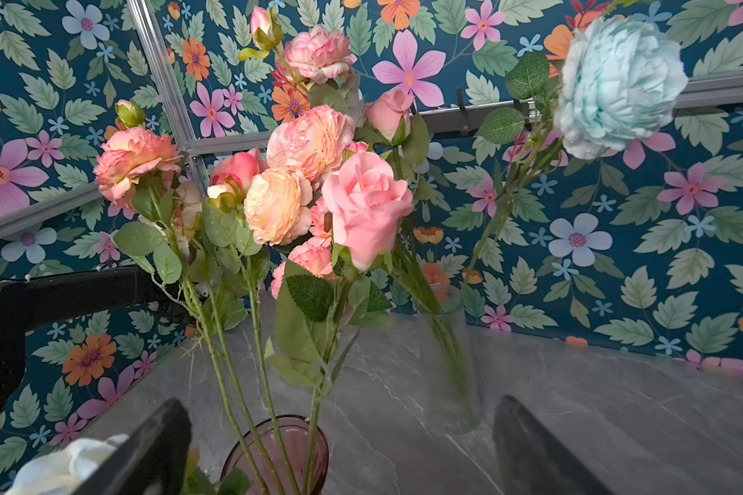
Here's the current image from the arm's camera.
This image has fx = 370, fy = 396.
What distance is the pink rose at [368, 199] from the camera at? 7.9 inches
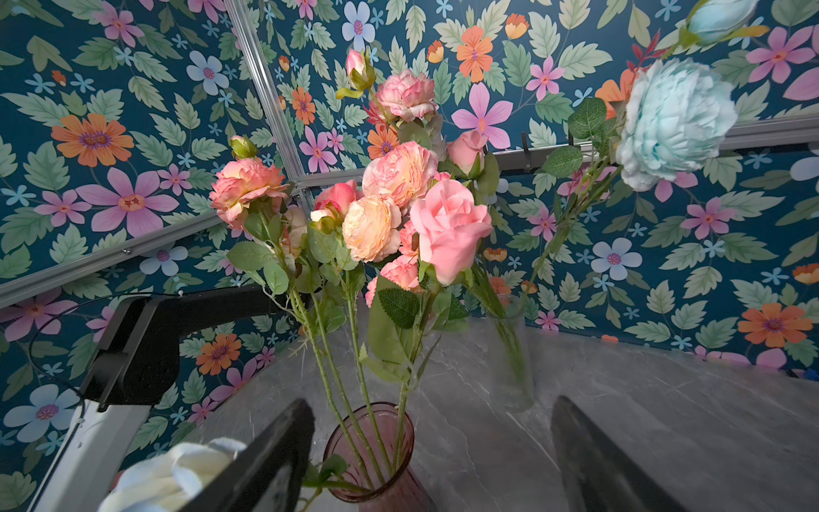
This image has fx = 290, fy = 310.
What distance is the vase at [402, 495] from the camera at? 11.8 inches
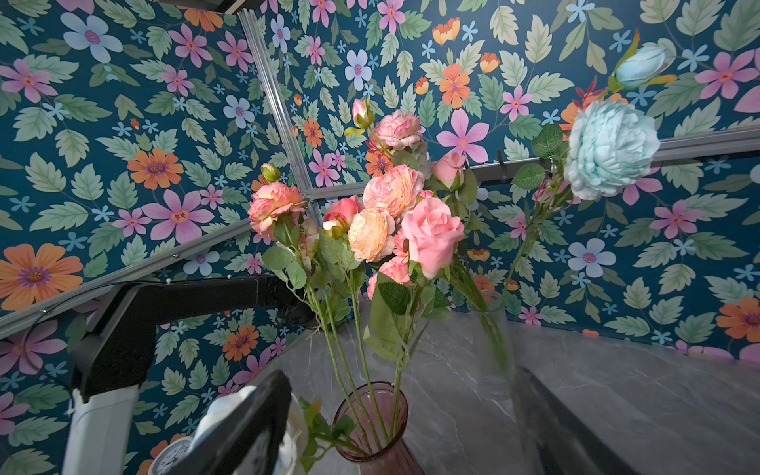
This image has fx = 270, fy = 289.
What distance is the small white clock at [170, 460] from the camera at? 21.7 inches
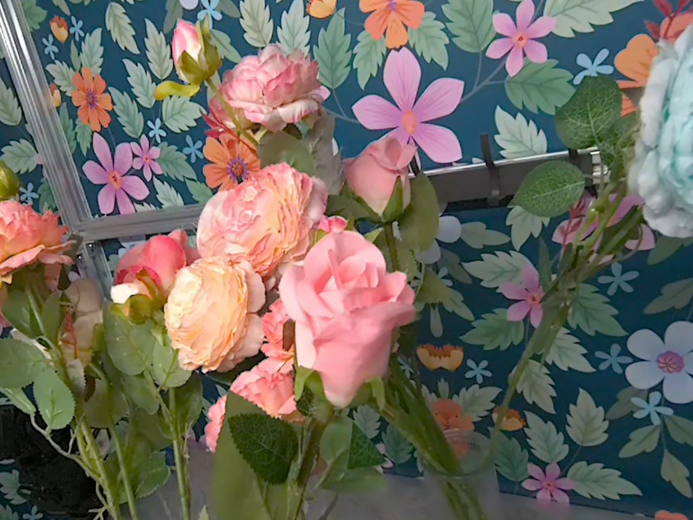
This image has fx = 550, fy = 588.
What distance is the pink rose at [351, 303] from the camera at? 8.2 inches
